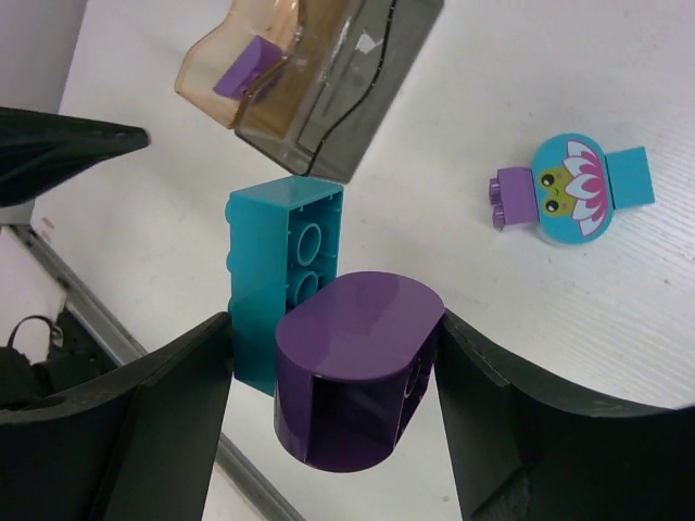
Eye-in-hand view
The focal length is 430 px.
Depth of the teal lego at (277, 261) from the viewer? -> About 11.8 centimeters from the camera.
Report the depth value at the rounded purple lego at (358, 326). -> Roughly 12.1 centimeters from the viewpoint.
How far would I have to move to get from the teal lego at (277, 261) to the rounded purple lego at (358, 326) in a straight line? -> Somewhere around 2.9 centimeters.
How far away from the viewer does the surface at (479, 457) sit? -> It's about 9.6 centimeters away.
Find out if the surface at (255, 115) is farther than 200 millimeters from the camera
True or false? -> True.
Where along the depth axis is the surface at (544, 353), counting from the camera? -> It's roughly 28.4 centimeters from the lens.
